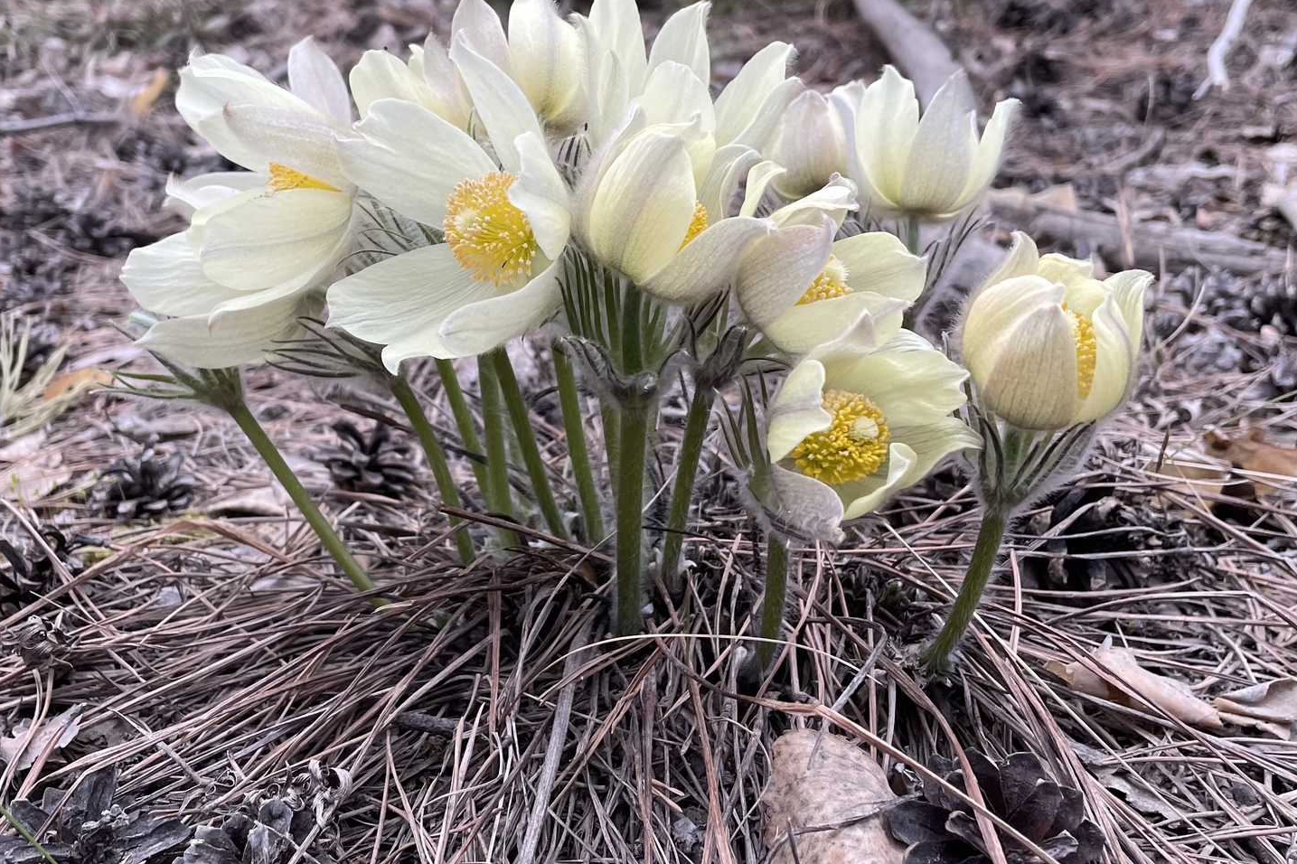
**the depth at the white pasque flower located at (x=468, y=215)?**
The depth is 0.239 meters.

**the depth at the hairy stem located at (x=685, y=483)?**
The depth is 0.277 meters.

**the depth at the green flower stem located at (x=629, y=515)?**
The depth is 0.279 meters.

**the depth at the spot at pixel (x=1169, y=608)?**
The depth is 0.355 meters.

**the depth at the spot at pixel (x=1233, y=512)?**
The depth is 0.400 meters.

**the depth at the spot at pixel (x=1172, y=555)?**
The depth is 0.369 meters.

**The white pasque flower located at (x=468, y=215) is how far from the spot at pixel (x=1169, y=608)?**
Roughly 0.252 meters.

